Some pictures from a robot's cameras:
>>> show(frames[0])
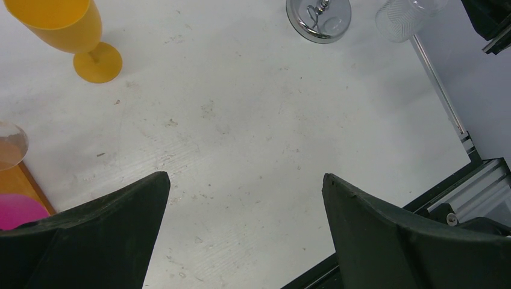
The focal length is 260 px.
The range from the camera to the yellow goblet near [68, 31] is 294 mm.
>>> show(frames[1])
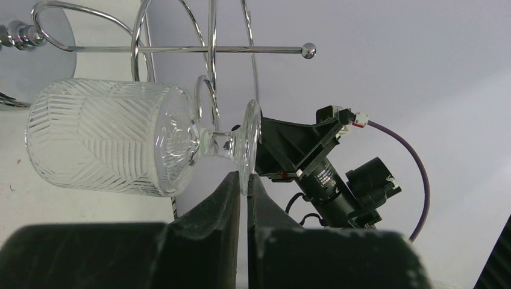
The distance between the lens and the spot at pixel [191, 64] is 602 mm.
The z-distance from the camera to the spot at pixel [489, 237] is 765 mm.
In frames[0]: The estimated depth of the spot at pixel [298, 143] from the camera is 513 mm.
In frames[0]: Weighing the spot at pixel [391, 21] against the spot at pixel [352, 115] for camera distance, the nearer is the spot at pixel [391, 21].
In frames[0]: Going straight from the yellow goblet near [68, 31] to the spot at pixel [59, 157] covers 211 mm.
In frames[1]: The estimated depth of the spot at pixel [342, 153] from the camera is 698 mm.
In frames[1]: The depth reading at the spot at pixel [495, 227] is 748 mm.
